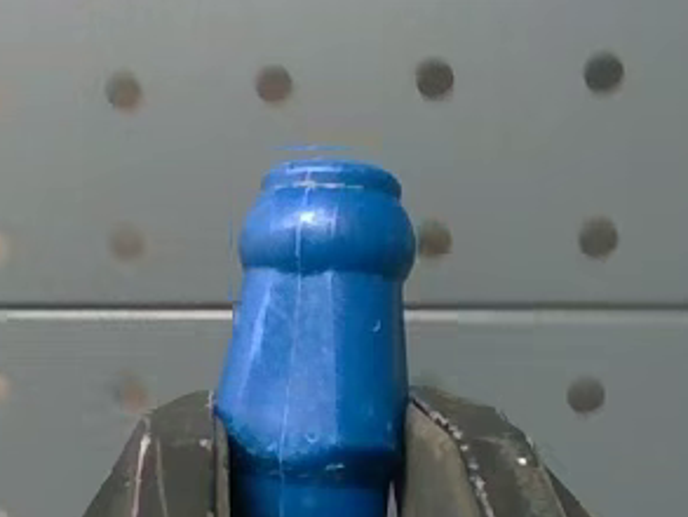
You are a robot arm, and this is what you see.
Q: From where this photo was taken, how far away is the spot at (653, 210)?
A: Maybe 5.5 inches.
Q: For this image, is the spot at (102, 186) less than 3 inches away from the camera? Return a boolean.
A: false
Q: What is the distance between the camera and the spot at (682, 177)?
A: It's 5.5 inches away.
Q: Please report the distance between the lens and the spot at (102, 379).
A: That's 5.8 inches.
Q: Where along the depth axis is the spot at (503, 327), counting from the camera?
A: The spot at (503, 327) sits about 5.6 inches away.
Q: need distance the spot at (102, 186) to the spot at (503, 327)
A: It's about 2.6 inches.
